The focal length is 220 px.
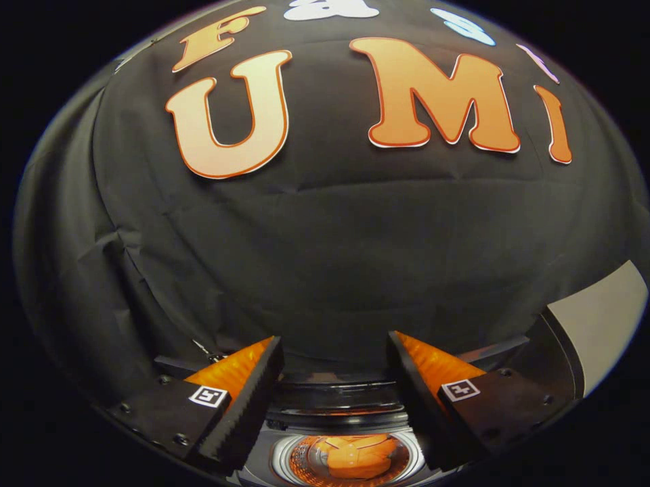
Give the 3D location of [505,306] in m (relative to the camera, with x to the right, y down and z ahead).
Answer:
(0.626, 0.249, 0.527)

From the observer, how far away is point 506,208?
0.391m

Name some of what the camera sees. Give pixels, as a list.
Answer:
- orange garment [359,456]
- washing machine [293,452]
- pale grey panel [604,318]

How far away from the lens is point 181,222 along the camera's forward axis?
50.3cm

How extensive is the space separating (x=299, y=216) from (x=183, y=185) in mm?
326

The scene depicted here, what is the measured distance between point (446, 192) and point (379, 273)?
0.269 m

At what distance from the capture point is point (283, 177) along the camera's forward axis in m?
0.425

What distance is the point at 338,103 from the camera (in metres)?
0.332

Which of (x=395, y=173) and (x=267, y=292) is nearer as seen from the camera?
(x=395, y=173)

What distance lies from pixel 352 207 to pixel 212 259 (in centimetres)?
40.9

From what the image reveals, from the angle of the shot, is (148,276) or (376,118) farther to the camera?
(148,276)

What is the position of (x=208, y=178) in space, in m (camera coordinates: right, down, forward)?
(-0.278, -0.178, 0.441)

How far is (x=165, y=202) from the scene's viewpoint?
1.556 ft

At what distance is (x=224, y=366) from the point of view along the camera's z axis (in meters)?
0.094

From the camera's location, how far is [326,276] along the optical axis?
0.532m

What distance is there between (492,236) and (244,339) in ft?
2.925

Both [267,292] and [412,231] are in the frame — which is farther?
[267,292]

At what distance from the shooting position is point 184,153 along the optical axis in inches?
15.90
